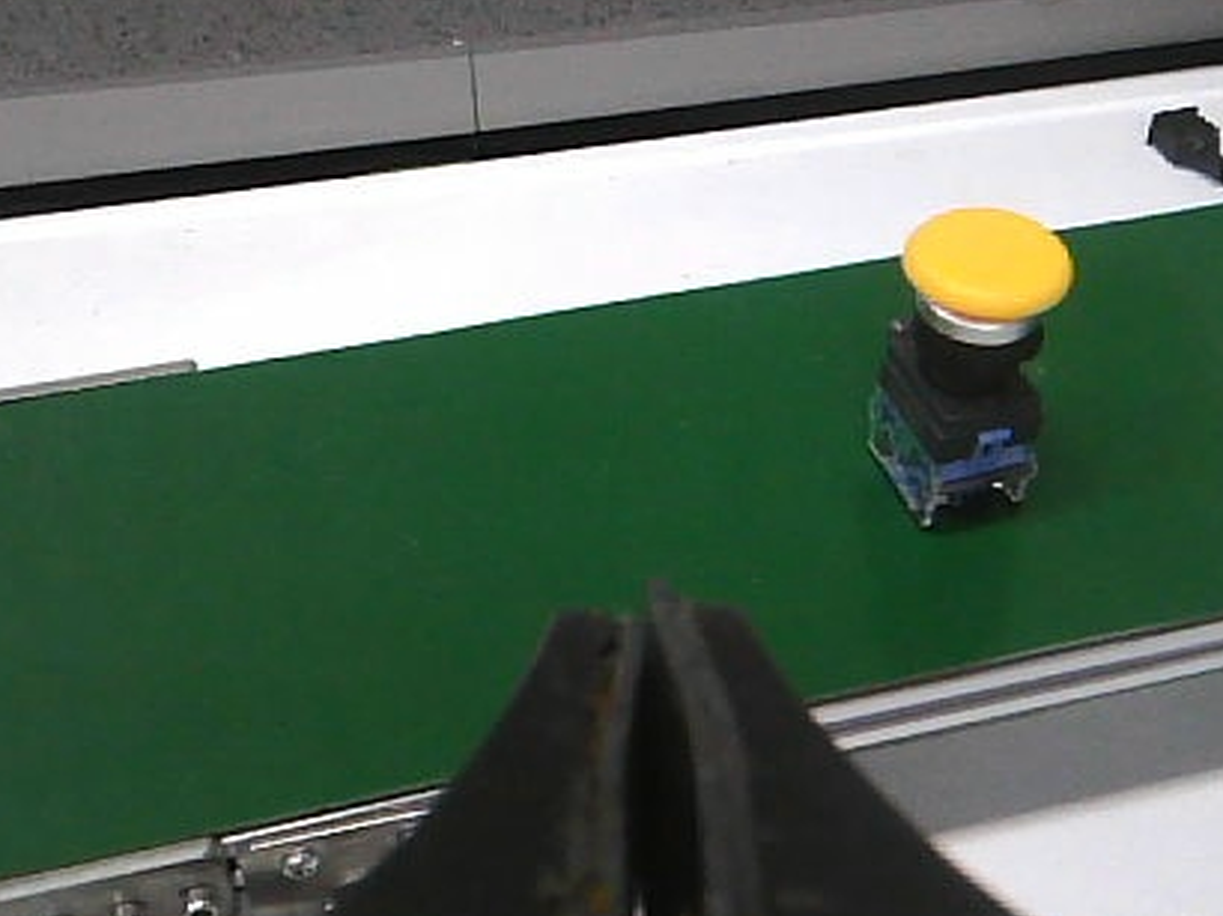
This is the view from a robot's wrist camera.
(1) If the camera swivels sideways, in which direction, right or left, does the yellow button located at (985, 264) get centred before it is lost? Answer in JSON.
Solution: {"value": "right"}
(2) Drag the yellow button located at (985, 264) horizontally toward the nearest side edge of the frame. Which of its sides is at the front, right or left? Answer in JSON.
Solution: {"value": "right"}
